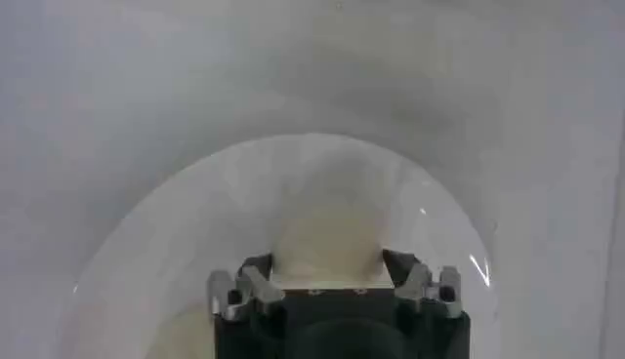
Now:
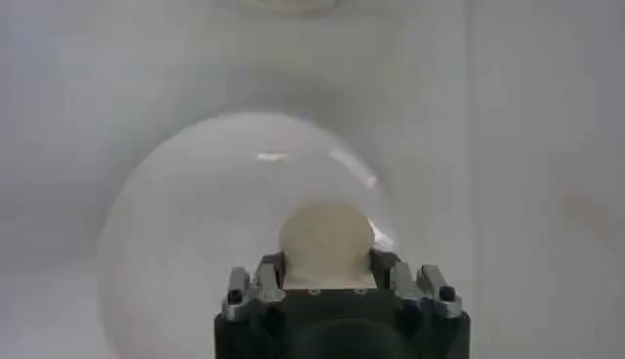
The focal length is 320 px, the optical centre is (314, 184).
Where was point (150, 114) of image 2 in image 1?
[146, 137]
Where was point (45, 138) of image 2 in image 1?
out of view
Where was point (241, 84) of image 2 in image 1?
[281, 106]
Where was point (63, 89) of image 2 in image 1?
[25, 87]
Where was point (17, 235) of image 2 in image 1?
out of view
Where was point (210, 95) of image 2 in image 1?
[235, 117]
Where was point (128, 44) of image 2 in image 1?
[126, 31]
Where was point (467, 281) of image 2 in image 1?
out of view
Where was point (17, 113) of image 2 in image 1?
out of view
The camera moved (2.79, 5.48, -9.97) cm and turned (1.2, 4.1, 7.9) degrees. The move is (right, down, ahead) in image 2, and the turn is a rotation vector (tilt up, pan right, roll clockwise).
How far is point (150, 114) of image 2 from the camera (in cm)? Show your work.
In image 1: (146, 137)
Lens distortion: small
With the camera's turn undone = (146, 137) rotated by (-1.2, -4.1, -7.9) degrees = (111, 168)
Shift in y = 168 − 114 = 54 px
Pixels from centre = 168 − 184 = -16 px
Depth = (focal length × move down − pixels from centre × move ahead) / shift = (320 × 5.48 − (-16) × (-9.97)) / 54 = (1753.6 − 159.52) / 54 = 1594.08 / 54 = 29.5 cm
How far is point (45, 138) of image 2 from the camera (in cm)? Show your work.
In image 1: out of view, so can't triangulate
Depth ≈ 27.2 cm
